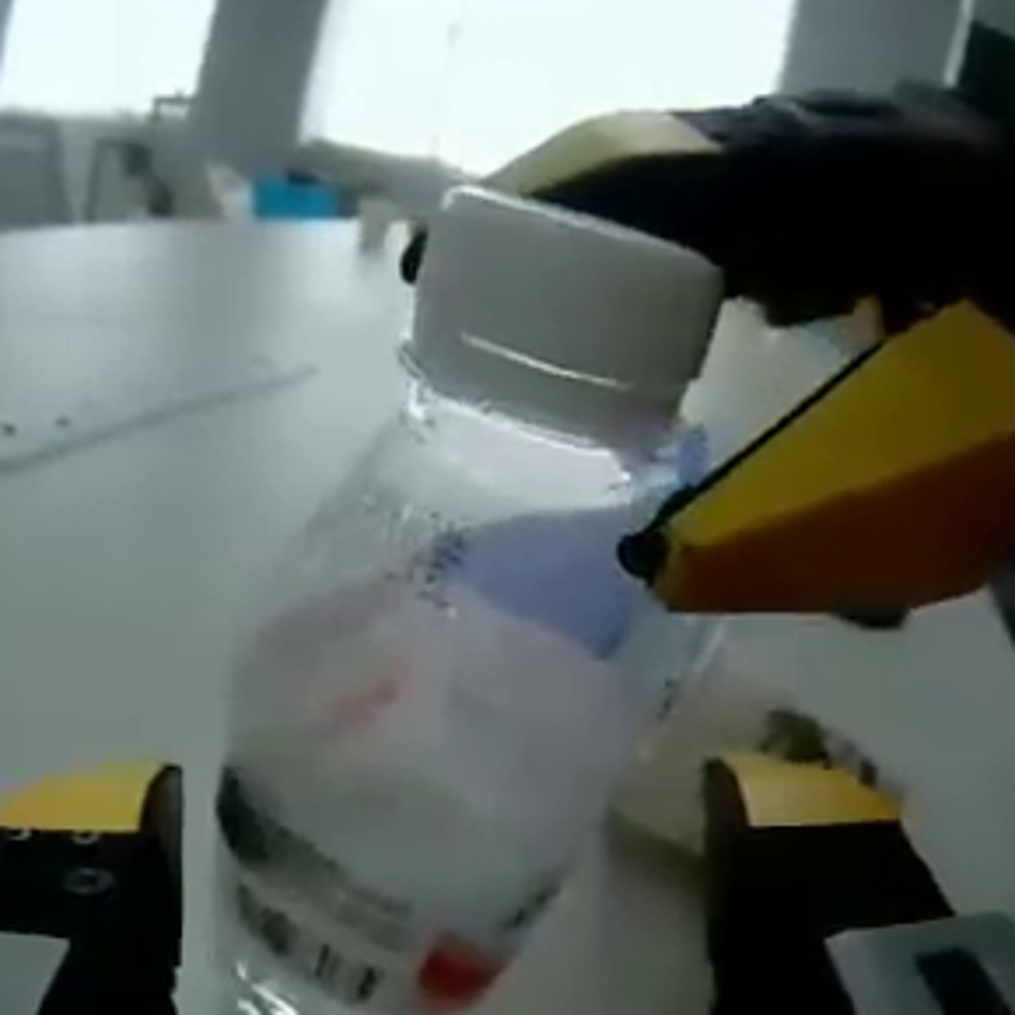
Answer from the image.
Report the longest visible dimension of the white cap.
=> approximately 32 millimetres
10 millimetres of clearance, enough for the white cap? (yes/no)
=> no
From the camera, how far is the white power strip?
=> approximately 433 millimetres
